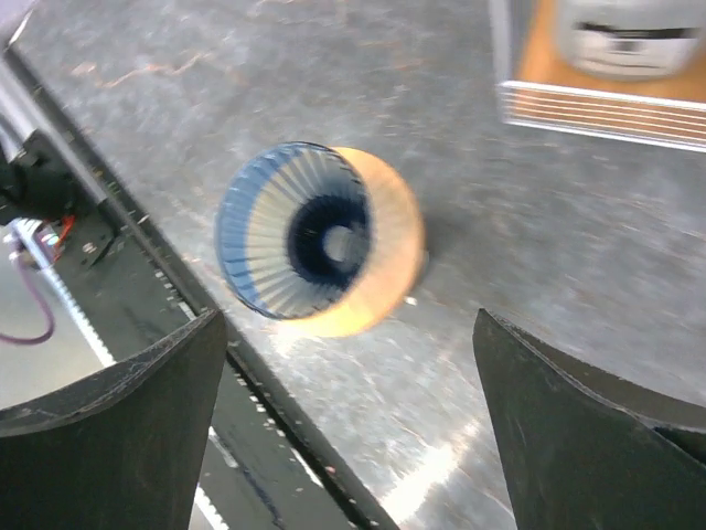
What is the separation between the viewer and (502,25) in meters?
0.410

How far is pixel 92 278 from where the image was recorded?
1.841 ft

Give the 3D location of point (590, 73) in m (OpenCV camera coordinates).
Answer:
(0.183, -0.147, 0.361)

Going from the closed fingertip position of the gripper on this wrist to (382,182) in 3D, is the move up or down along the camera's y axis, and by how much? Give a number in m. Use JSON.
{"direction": "up", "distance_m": 0.068}

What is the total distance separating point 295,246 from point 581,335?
23.9 centimetres

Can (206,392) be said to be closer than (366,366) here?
Yes

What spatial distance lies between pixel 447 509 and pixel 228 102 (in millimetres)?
452

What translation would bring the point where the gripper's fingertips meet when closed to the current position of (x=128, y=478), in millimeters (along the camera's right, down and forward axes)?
(-39, 20, -64)

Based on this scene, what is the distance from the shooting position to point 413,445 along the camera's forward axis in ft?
1.375

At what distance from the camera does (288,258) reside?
304 millimetres

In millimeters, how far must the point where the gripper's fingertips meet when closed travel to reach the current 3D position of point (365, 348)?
297

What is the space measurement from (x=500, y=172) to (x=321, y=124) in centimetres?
17.9

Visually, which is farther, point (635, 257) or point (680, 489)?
point (635, 257)

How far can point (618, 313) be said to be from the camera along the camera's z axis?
36.7 centimetres

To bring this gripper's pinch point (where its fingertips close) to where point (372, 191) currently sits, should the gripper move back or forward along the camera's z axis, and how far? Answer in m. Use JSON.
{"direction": "forward", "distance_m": 0.144}

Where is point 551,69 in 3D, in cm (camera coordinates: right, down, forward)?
(16.1, -15.9, 38.2)

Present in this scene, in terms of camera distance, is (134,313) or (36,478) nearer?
(36,478)

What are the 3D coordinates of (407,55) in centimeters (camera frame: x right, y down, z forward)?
(5.1, -19.4, 44.0)

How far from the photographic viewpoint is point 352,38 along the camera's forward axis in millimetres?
460

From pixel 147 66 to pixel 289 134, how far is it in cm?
21.5

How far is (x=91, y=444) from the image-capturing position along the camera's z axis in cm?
7.3

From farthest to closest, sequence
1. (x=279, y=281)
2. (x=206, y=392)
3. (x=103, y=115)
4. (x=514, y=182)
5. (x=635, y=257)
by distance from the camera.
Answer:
(x=103, y=115) → (x=514, y=182) → (x=635, y=257) → (x=279, y=281) → (x=206, y=392)

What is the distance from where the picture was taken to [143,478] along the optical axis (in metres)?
0.091

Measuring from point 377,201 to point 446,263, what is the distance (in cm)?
14.7

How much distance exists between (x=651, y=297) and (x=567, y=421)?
33.4cm

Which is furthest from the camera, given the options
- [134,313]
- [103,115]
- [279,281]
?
[103,115]

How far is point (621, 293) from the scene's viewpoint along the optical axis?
14.46 inches
